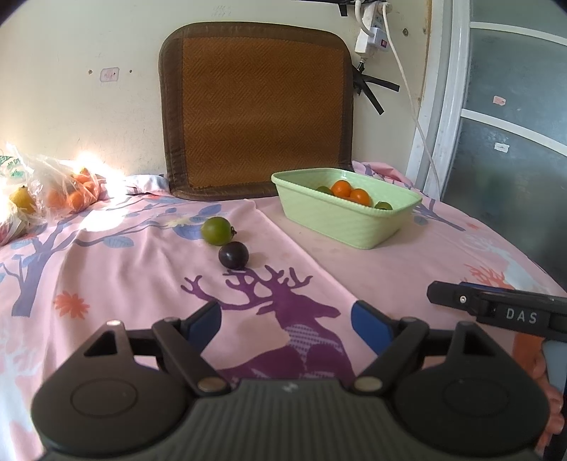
The spot at x=343, y=340 sits 17 cm from the camera.
The dark plum seen at x=233, y=254 is at a depth of 22 cm.
The range from the camera to the woven mat seen at x=259, y=117 is 44 cm.
The pink tablecloth seen at x=354, y=248 and the pink deer cloth seen at x=319, y=255 sit about 5 cm from each other.
From the look of it, the pink tablecloth seen at x=354, y=248 is 29 cm from the camera.
